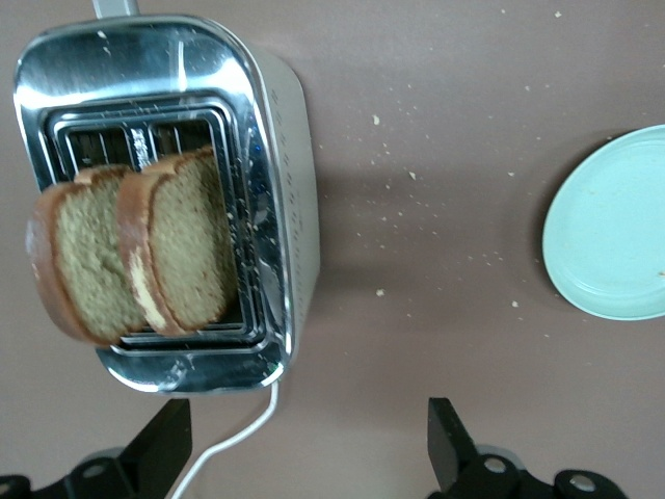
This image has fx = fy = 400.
Operator: Suppose the toaster moved straight down the image without any sideways drift. Would it end up in the left half of the frame?
Robot: yes
Operator: Is the toaster's pixel x-coordinate greater than half the image width?
Robot: no
